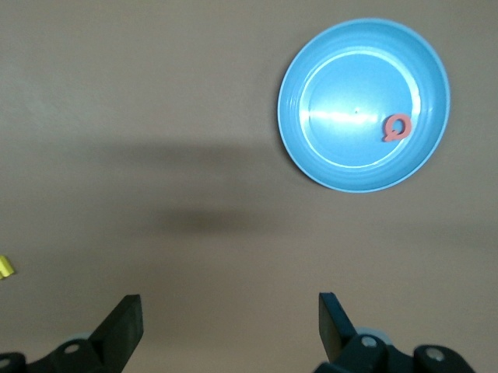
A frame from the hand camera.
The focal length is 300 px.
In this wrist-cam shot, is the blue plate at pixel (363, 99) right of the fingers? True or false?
true
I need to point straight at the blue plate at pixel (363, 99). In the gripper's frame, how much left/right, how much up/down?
right by 15.1 cm and up by 14.4 cm
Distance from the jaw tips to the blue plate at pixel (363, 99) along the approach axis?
roughly 21.9 cm
